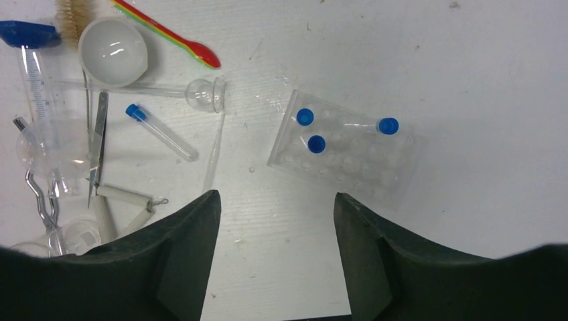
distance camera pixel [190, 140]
30.5 centimetres
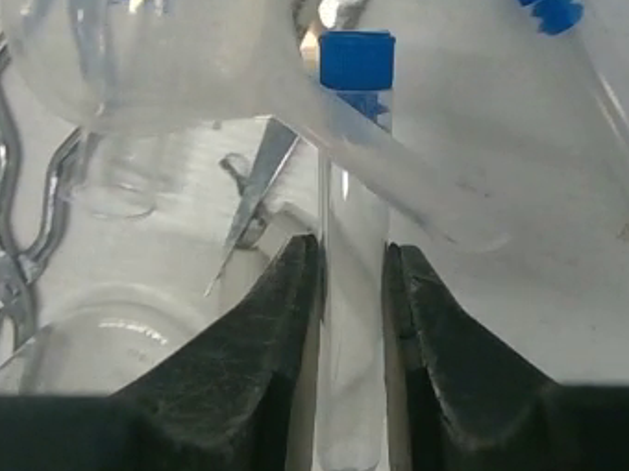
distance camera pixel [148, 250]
21.5 centimetres
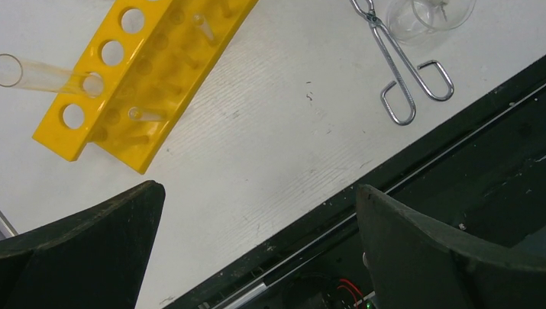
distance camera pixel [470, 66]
36.7 centimetres
